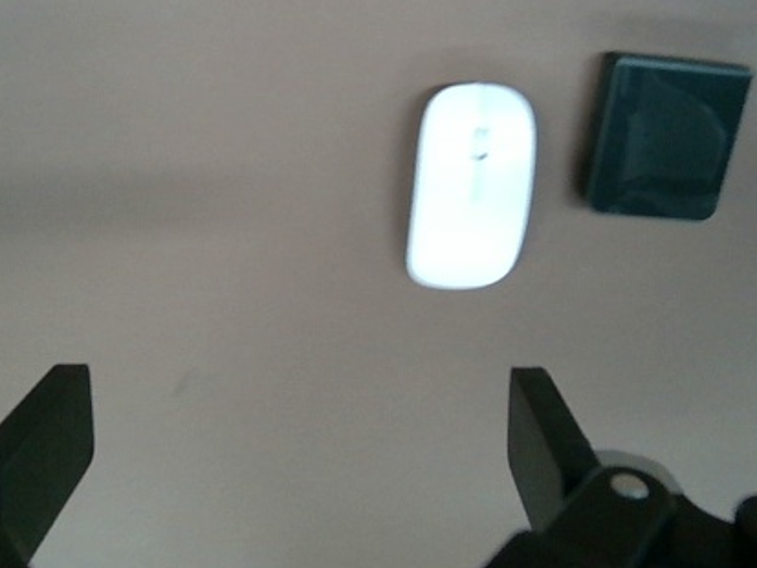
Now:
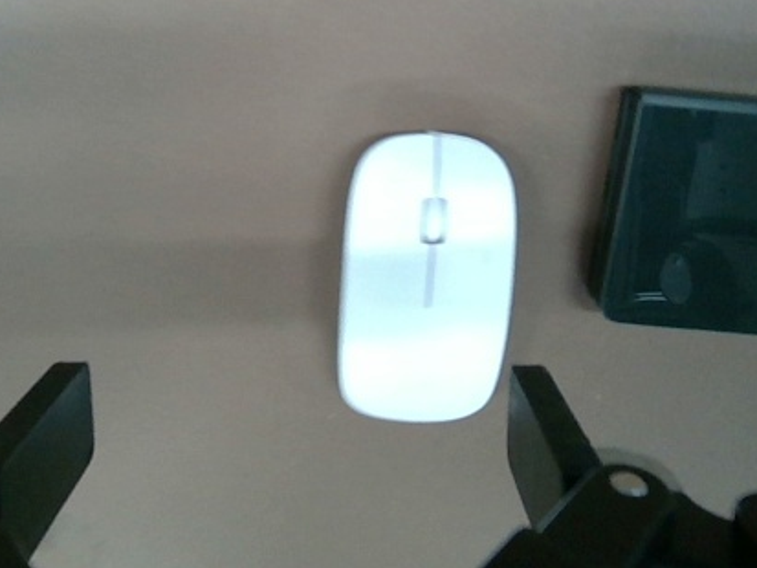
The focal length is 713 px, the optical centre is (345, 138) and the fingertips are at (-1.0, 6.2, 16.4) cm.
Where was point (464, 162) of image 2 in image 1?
[501, 103]
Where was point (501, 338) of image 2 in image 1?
[522, 226]
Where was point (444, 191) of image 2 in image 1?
[487, 123]
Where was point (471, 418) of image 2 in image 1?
[495, 286]
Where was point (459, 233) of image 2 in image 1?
[495, 153]
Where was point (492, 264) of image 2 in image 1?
[517, 174]
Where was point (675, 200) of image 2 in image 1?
[638, 134]
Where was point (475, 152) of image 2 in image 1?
[508, 97]
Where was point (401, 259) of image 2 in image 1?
[456, 172]
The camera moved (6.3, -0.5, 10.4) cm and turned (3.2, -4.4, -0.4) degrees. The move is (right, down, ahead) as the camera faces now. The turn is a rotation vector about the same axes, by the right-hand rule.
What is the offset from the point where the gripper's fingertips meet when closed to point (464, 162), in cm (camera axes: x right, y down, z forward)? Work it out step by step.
Match in image 1: (501, 103)
Lens distortion: small
Without the rotation = (501, 103) rotated by (-3.2, 4.4, 0.4) degrees = (559, 144)
Shift in x = 559 − 464 = 95 px
Pixels from centre = 559 − 345 = 214 px
Depth = (focal length × move right − pixels from centre × move ahead) ÷ shift = (713 × 6.3 − 214 × 10.4) ÷ 95 = (4491.9 − 2225.6) ÷ 95 = 2266.3 ÷ 95 = 23.9 cm
Right of the camera = (x − centre x) × depth ÷ focal length = (464 − 345) × 23.9 ÷ 713 = 4.0 cm
Down from the camera = (y − centre y) × depth ÷ focal length = (162 − 138) × 23.9 ÷ 713 = 0.8 cm
From the fingertips = (right, down, depth) − fingertips = (4.0, 0.8, 23.9) − (-1.0, 6.2, 16.4) = (5.0, -5.4, 7.5) cm
If I closed now, would that point be between the fingertips? no
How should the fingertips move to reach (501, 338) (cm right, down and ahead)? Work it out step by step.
Match in image 1: (522, 226)
Lens distortion: small
Without the rotation = (522, 226) rotated by (-3.2, 4.4, 0.4) degrees = (582, 271)
Shift in x = 582 − 501 = 81 px
Pixels from centre = 582 − 345 = 237 px
Depth = (focal length × move right − pixels from centre × move ahead) ÷ shift = (713 × 6.3 − 237 × 10.4) ÷ 81 = (4491.9 − 2464.8) ÷ 81 = 2027.1 ÷ 81 = 25.0 cm
Right of the camera = (x − centre x) × depth ÷ focal length = (501 − 345) × 25.0 ÷ 713 = 5.5 cm
Down from the camera = (y − centre y) × depth ÷ focal length = (338 − 138) × 25.0 ÷ 713 = 7.0 cm
From the fingertips = (right, down, depth) − fingertips = (5.5, 7.0, 25.0) − (-1.0, 6.2, 16.4) = (6.5, 0.8, 8.6) cm
If I closed now, would that point be between the fingertips? no
